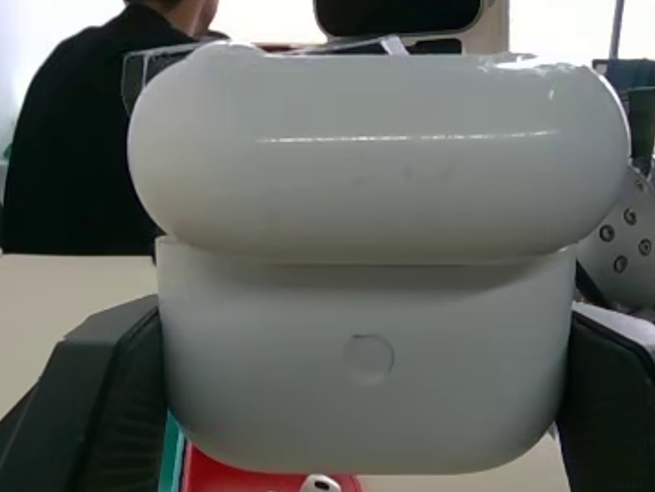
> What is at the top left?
A person in black
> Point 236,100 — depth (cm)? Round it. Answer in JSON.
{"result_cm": 8}
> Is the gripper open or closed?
The gripper is open, with its two dark fingers set wide apart.
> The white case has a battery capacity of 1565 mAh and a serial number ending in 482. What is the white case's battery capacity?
The white case's battery capacity is 1565 mAh.
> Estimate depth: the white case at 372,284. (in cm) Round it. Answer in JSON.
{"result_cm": 8}
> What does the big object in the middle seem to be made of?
It seems to be made of glossy plastic.
